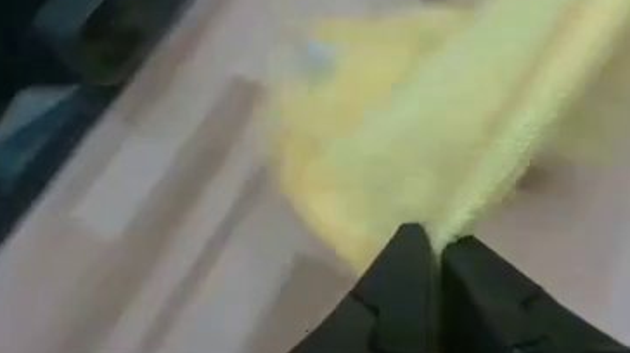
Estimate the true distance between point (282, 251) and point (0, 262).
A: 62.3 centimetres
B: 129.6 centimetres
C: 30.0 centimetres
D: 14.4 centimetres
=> D
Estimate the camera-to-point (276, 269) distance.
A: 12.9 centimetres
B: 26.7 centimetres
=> B
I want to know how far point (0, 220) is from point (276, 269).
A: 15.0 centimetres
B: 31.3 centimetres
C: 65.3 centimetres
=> A
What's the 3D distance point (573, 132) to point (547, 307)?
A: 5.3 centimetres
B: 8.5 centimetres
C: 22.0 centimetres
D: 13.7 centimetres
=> C
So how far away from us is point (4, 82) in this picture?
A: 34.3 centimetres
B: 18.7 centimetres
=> A
